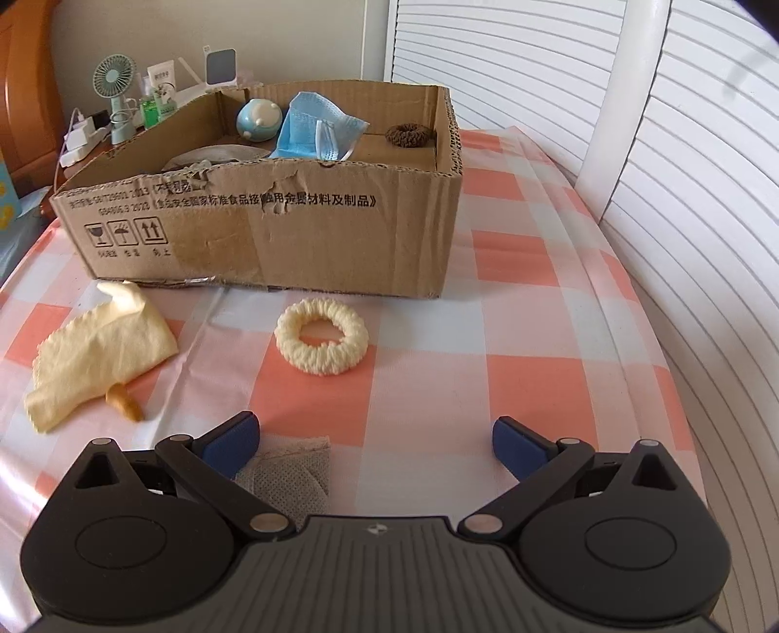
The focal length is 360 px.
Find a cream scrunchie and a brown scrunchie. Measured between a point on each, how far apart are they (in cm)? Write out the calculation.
Cream scrunchie: at (331, 359), depth ≈ 16.3 cm
Brown scrunchie: at (409, 135), depth ≈ 30.7 cm
Offset across the image ≈ 20.5 cm
Depth offset = 30.7 − 16.3 = 14.4 cm
Total distance = √(offset across the image² + depth offset²) = √(20.5² + 14.4²) = 25.1 cm
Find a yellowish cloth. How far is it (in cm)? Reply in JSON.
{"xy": [120, 339], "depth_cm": 15.8}
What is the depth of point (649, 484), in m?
0.08
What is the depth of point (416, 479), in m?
0.14
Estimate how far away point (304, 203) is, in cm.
15.2
